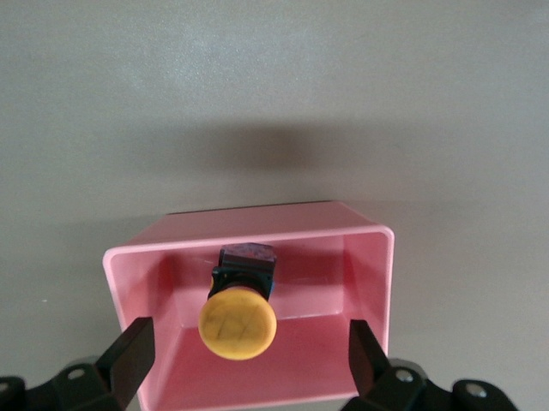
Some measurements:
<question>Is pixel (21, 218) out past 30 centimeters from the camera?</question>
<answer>no</answer>
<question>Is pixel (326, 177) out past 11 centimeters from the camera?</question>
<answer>yes</answer>
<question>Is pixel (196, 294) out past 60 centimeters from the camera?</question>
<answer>no</answer>
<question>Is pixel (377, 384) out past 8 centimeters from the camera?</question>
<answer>yes</answer>
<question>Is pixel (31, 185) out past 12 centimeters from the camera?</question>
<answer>yes</answer>
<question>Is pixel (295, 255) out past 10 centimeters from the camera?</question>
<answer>yes</answer>
